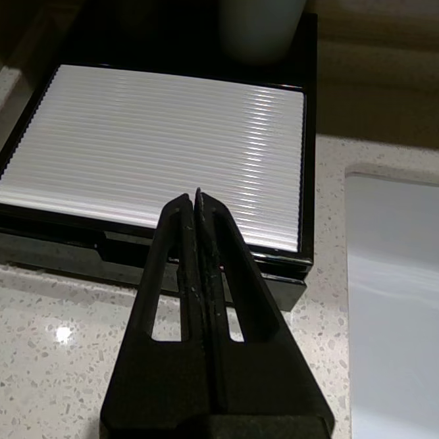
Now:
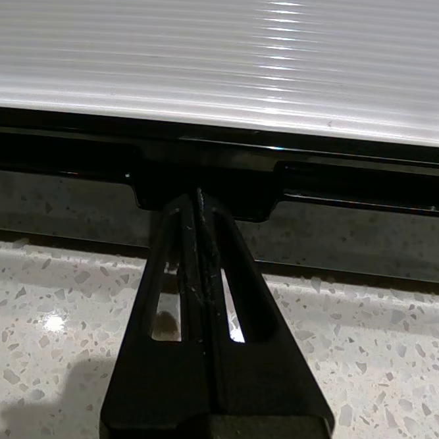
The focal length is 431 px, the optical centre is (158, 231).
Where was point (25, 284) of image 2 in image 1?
[42, 295]
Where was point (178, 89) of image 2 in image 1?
[123, 203]
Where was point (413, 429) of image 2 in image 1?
hidden
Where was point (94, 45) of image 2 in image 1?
[84, 175]
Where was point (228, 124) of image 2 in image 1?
[143, 224]
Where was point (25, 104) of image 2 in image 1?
[48, 207]
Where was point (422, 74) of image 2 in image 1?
[246, 201]
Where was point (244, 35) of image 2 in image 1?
[162, 172]
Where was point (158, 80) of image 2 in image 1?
[113, 198]
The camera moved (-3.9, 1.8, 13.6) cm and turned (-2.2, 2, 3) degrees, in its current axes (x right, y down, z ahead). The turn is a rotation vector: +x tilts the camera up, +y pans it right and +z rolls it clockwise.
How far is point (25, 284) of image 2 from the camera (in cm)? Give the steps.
Same point in image 1: (42, 295)
Lens distortion: small
Without the rotation = (42, 295) rotated by (2.2, -2, -3) degrees = (29, 285)
Disparity in x = 29 - 25 = 4 px, too small to triangulate
Estimated depth ≈ 17.3 cm
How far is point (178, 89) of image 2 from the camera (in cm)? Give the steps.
Same point in image 1: (123, 203)
Lens distortion: small
Without the rotation = (123, 203) rotated by (2.2, -2, -3) degrees = (106, 188)
Disparity in y = 188 - 89 = 99 px
Pixels from centre = 188 - 231 = -43 px
Depth = (focal length · move down - pixels from centre · move ahead) / disparity = (431 · 1.8 - (-43) · 13.6) / 99 = (775.8 - (-584.8)) / 99 = 1360.6 / 99 = 13.7 cm
